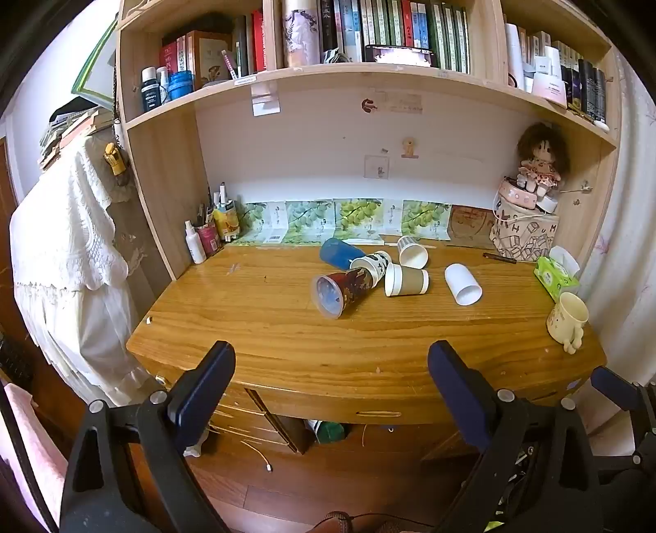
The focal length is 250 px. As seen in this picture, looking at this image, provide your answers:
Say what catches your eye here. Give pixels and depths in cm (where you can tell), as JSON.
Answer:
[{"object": "dark red patterned cup", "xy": [342, 289], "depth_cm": 45.4}, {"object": "black-and-white cup", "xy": [375, 263], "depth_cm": 52.9}, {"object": "brown-sleeved paper cup", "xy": [406, 280], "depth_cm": 49.2}, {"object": "small paper cup", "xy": [412, 252], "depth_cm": 57.8}, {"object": "green tissue pack", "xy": [556, 277]}, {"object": "cream mug", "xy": [568, 318]}]

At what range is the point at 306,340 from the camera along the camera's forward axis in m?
0.450

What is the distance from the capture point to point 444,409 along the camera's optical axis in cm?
37.0

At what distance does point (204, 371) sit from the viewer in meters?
0.082

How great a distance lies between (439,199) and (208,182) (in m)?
0.738

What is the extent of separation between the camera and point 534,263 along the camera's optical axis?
587 millimetres

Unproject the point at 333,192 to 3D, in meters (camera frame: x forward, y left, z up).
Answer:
(0.720, -0.013, 0.241)

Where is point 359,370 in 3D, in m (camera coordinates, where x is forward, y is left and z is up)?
(0.393, -0.051, -0.159)

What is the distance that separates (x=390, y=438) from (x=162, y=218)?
113.1 cm

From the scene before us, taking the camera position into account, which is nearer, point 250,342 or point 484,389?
point 484,389

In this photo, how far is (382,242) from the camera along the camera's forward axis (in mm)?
710

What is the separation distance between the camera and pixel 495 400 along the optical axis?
6.4 centimetres

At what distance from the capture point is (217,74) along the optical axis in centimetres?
46.6

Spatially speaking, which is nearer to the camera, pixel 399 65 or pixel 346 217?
pixel 399 65

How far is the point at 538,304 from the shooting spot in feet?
1.506

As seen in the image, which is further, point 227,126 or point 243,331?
point 227,126

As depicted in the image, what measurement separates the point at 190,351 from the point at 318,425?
1.754ft

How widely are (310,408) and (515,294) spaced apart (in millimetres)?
536
